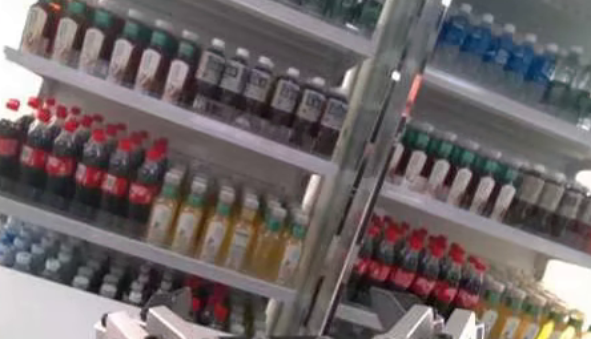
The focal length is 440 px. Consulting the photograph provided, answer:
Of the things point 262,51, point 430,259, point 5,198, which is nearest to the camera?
point 5,198

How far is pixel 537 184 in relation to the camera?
1.34m

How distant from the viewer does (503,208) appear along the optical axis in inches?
52.05

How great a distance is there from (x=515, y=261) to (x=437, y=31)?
106.2 centimetres

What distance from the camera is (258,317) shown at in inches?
51.32

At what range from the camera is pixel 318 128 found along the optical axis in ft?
4.04

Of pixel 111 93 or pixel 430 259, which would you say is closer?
pixel 111 93

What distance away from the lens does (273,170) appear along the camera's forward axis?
4.928 ft

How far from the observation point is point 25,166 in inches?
40.98

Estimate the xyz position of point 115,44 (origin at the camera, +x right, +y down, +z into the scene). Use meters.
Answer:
(-0.460, -0.318, 1.094)

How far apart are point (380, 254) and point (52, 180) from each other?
0.89 metres

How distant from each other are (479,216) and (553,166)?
0.65 metres

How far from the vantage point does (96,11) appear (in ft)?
3.58

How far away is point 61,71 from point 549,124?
1352mm

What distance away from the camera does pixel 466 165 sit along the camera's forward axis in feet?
4.30

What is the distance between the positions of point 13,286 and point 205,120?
656 mm

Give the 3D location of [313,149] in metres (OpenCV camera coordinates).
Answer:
(0.047, -0.055, 1.235)

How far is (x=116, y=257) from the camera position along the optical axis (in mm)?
1286

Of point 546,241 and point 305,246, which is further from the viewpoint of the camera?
point 546,241

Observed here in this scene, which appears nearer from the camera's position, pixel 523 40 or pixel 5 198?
pixel 5 198

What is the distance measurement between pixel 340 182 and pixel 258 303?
1.627 feet

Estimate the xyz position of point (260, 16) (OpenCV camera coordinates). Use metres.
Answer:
(-0.100, -0.422, 1.229)

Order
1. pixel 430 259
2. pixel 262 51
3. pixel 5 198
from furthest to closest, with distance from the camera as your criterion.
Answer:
1. pixel 262 51
2. pixel 430 259
3. pixel 5 198
